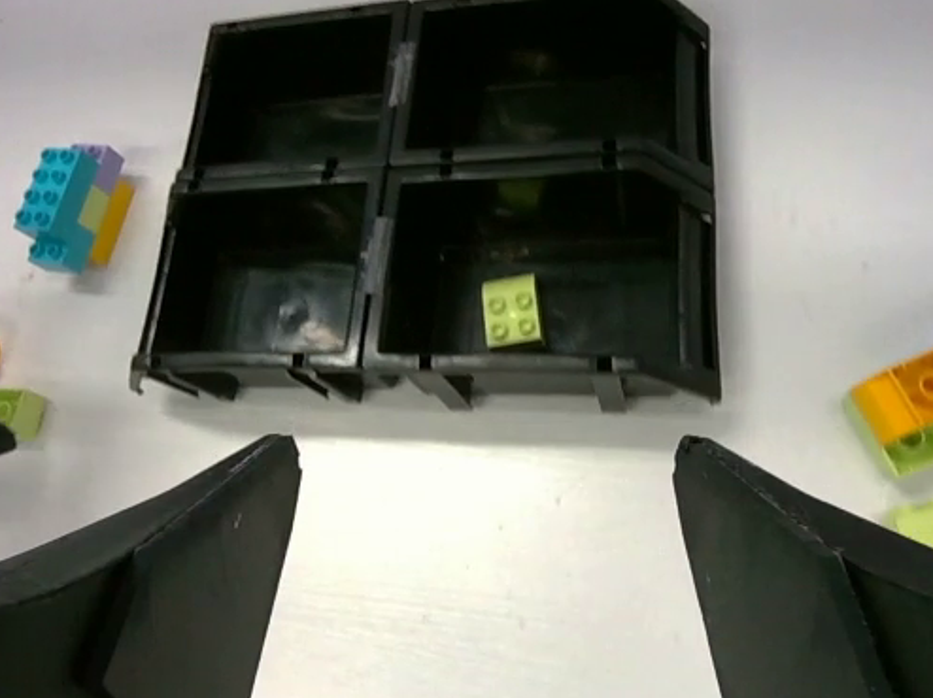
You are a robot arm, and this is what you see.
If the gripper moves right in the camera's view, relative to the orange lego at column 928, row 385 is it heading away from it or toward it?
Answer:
Toward it
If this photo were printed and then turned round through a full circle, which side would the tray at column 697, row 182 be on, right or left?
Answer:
Right
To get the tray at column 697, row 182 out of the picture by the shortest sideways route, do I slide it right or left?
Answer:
Right
